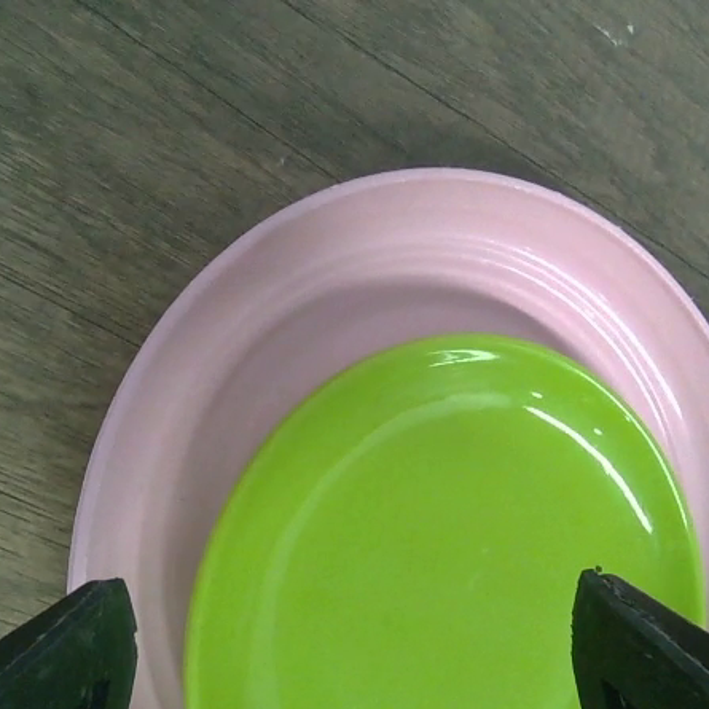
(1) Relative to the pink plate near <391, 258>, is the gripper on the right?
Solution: Nope.
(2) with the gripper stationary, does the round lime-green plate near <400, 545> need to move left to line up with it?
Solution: Yep.
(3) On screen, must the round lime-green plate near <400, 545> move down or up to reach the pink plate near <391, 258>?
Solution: up
